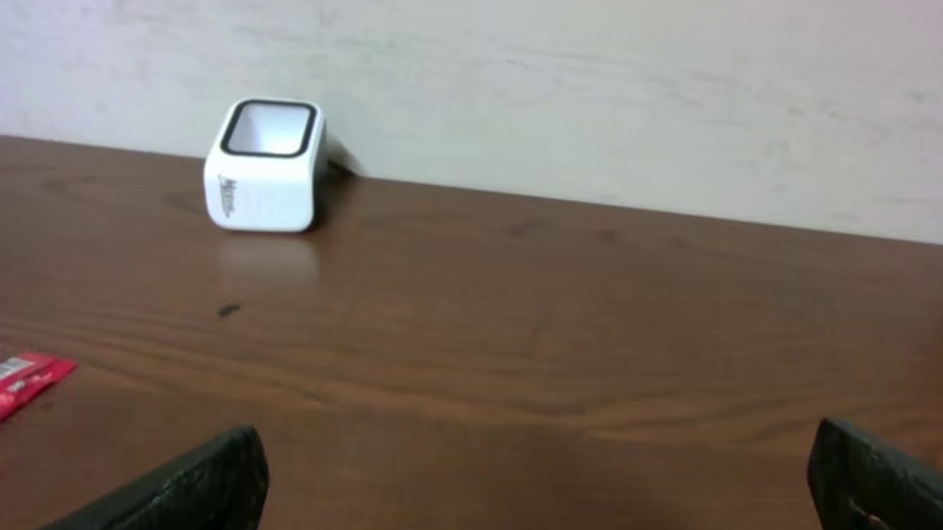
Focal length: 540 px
<question>With 10 centimetres more along my pointing direction, would I still be short of the red stick pack located at (x=30, y=369)?</question>
<answer>yes</answer>
<question>With 20 centimetres more along my pointing direction, would I still be short of the small white box located at (x=269, y=160)?</question>
<answer>yes</answer>
<question>Would lining up on the small white box located at (x=269, y=160) mean heading right?</question>
<answer>no</answer>
<question>Q: lateral offset of the red stick pack located at (x=30, y=369) from the end effector's fingertips. Answer in cm. Tell me briefly.</question>
<answer>It's 29 centimetres to the left.</answer>
